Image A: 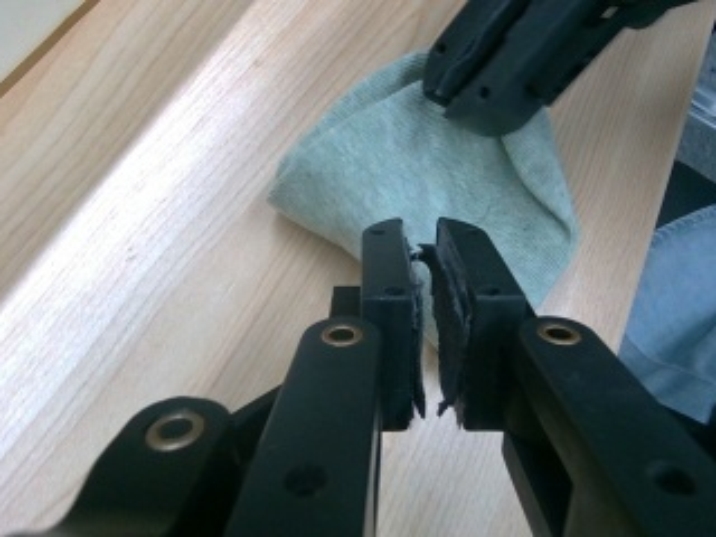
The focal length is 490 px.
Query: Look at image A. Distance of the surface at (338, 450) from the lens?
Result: 0.053 m.
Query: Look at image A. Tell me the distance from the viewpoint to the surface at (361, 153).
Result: 0.140 m.
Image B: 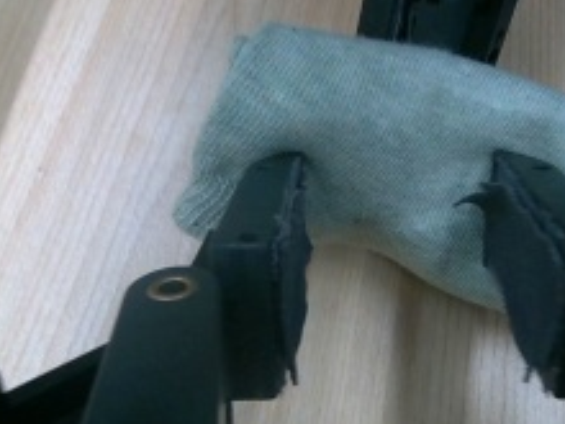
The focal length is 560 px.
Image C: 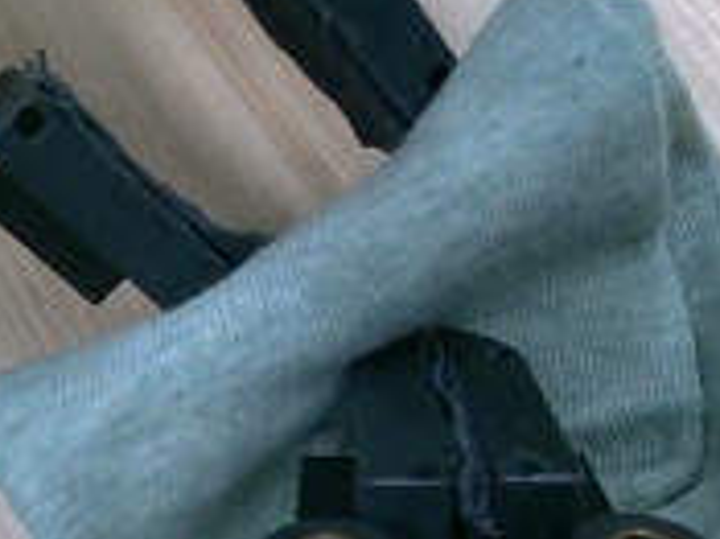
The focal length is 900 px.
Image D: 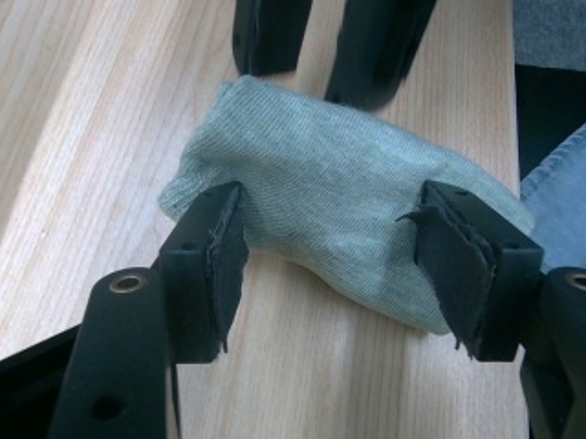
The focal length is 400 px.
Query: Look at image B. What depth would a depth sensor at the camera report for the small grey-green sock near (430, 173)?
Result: 0.089 m.
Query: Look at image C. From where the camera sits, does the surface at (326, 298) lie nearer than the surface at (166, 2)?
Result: Yes.
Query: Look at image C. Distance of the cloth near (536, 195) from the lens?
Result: 0.082 m.
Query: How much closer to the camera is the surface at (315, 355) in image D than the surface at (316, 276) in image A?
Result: 0.037 m.
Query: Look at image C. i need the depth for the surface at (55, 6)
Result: 0.165 m.
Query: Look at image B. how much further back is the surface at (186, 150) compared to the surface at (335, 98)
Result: 0.066 m.
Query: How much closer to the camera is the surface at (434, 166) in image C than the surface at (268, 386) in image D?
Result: 0.037 m.
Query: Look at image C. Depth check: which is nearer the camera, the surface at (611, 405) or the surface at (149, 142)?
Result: The surface at (611, 405).
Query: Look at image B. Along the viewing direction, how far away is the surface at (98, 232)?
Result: 0.149 m.
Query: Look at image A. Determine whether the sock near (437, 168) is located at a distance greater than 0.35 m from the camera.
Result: No.
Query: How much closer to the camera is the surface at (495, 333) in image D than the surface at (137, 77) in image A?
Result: 0.095 m.
